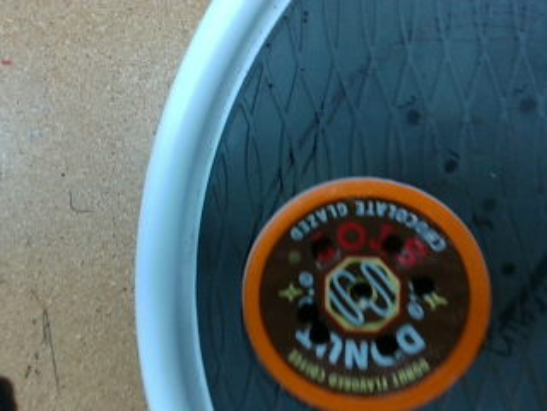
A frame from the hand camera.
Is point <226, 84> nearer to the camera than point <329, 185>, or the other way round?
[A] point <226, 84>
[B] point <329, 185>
B
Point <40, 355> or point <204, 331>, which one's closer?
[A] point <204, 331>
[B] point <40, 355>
A
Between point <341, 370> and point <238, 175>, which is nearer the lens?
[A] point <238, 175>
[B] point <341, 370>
B
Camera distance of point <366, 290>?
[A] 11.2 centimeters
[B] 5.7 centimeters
A
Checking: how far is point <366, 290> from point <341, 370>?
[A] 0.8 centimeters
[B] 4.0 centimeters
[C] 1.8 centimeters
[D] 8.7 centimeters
C
